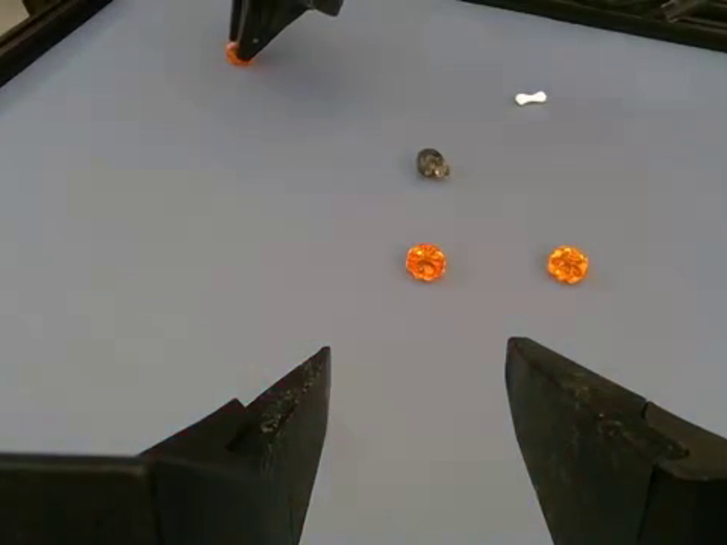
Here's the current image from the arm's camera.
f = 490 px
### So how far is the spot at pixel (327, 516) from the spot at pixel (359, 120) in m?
0.275 meters

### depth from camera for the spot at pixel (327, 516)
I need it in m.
0.214 meters

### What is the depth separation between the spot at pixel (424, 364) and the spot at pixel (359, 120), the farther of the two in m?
0.115 meters

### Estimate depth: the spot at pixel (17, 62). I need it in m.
0.392 meters

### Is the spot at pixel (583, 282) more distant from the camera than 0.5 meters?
nope

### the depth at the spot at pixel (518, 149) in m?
0.361 meters

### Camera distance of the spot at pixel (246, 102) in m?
0.382 meters

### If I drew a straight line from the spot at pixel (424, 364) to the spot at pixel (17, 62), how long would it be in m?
0.403 meters

